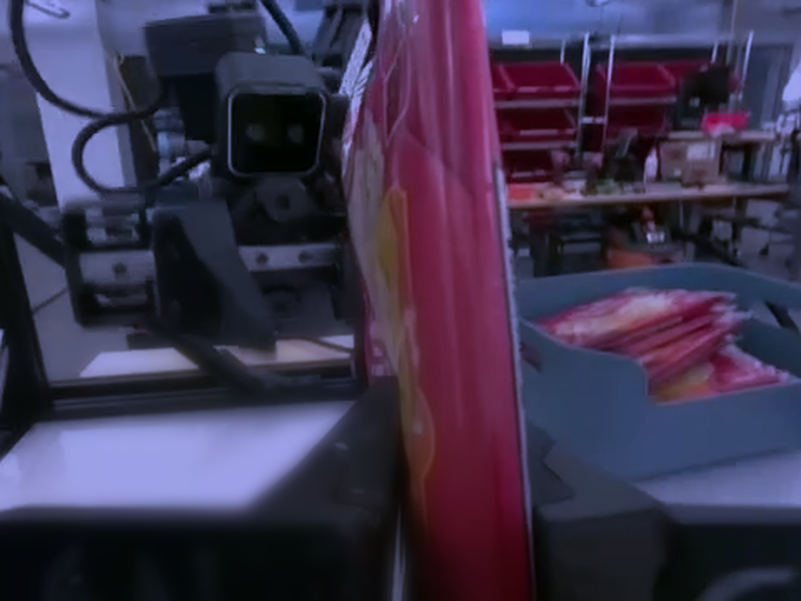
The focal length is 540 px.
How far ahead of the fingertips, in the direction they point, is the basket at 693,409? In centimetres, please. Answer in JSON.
{"value_cm": 24.2}

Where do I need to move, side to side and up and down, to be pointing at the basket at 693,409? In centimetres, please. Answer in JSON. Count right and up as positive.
{"right_cm": 23.0, "up_cm": -15.3}

